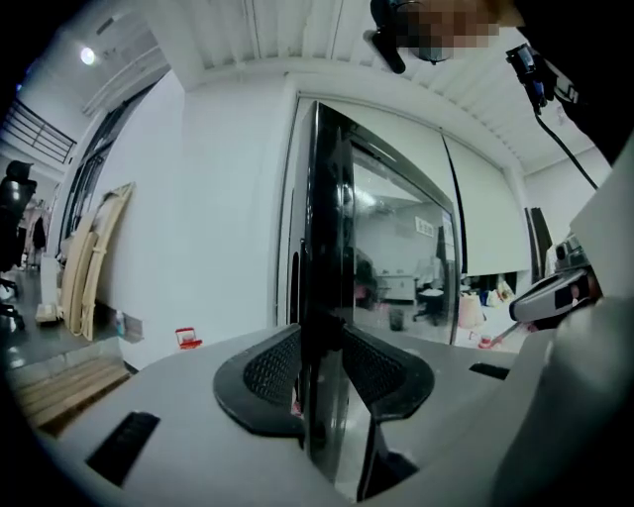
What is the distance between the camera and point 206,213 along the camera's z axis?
77.0cm

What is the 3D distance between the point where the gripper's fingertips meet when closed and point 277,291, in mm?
839

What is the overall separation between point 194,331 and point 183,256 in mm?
452

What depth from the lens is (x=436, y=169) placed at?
1.211 meters

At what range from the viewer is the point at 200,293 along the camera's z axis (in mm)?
724

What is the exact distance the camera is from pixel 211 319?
720 millimetres

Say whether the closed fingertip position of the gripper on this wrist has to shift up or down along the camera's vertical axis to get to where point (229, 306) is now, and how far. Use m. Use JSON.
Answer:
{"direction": "down", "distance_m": 0.255}

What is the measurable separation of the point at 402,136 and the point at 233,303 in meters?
2.079

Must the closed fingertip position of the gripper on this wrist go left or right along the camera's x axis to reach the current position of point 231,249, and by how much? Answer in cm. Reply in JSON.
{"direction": "left", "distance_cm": 51.0}

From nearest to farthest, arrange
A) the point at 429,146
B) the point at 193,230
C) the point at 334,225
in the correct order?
the point at 334,225 < the point at 193,230 < the point at 429,146

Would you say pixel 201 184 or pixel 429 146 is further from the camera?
pixel 429 146

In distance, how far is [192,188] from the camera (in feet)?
2.518

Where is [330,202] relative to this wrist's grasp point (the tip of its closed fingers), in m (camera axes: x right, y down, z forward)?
(0.000, -0.093, 0.005)

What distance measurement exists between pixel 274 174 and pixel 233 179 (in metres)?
0.270

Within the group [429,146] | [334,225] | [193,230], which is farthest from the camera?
[429,146]

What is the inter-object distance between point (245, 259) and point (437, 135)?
8.139 feet

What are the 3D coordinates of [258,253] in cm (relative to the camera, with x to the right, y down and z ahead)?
(-34.1, 0.4, 78.7)

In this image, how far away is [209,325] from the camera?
28.09 inches

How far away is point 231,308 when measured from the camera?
2.449 feet

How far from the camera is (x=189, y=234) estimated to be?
0.744 m

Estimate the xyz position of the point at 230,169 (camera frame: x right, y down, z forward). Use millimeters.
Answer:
(-581, -537, 811)

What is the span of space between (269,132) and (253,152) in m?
0.218

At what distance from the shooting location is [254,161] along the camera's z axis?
32.79 inches

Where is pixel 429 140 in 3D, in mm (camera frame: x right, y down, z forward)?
(1275, -1311, 1256)

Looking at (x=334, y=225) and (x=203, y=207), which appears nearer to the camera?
(x=334, y=225)

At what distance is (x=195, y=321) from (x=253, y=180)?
0.932 metres

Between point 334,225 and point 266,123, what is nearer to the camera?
point 334,225
